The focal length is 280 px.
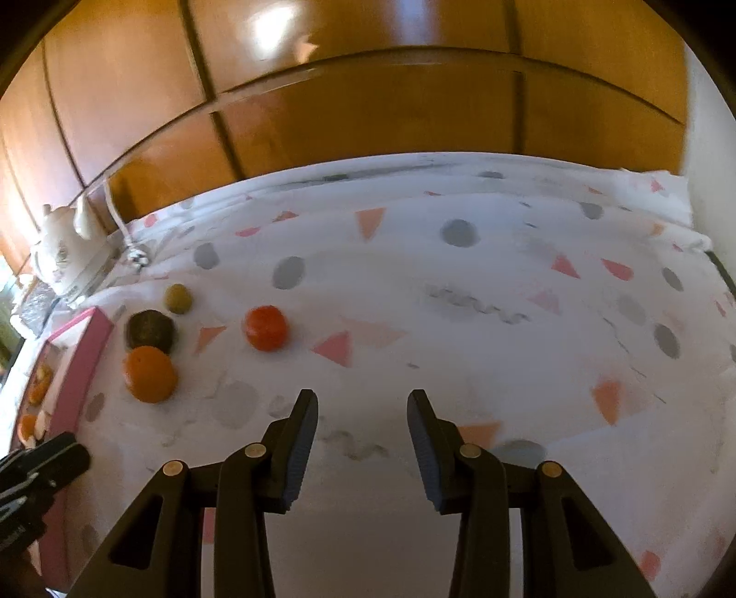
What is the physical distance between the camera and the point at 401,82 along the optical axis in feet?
0.796

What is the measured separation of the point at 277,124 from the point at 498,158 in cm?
28.4

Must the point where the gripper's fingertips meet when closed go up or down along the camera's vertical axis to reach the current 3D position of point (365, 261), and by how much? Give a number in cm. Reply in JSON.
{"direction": "up", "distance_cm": 8.1}

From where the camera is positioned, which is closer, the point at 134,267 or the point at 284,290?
the point at 284,290

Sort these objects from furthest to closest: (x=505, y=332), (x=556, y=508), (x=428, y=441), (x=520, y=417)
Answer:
(x=505, y=332), (x=520, y=417), (x=428, y=441), (x=556, y=508)

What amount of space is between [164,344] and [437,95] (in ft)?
1.247

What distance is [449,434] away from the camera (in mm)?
90

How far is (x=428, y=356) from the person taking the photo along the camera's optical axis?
0.154 metres

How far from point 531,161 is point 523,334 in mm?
271

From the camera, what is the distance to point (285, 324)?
17.0cm

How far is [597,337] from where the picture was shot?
0.446ft

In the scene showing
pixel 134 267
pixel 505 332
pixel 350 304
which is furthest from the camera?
pixel 134 267

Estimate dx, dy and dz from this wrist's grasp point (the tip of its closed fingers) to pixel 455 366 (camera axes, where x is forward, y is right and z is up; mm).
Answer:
(17, 50, 12)

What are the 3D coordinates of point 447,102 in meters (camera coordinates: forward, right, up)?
(0.254, 0.103, 0.262)

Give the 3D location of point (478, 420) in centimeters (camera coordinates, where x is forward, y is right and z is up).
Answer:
(12.4, 5.7, -4.9)

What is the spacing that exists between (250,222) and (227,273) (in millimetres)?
89

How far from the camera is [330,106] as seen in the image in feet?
0.890

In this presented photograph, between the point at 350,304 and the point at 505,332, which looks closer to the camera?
the point at 505,332

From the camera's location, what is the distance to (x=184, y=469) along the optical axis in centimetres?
6.2

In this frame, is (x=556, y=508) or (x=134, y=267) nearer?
(x=556, y=508)

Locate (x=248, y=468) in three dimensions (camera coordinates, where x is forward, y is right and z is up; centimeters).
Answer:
(6.7, -3.2, -4.1)

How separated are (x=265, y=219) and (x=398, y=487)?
290 mm

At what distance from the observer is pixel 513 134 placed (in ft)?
0.879

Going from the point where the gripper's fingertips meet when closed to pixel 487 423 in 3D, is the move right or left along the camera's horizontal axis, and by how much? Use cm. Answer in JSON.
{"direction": "right", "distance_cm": 6.0}

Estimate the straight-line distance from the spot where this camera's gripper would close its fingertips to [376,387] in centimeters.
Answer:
1.9

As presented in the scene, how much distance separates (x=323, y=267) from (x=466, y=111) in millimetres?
269

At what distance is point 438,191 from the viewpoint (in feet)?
0.882
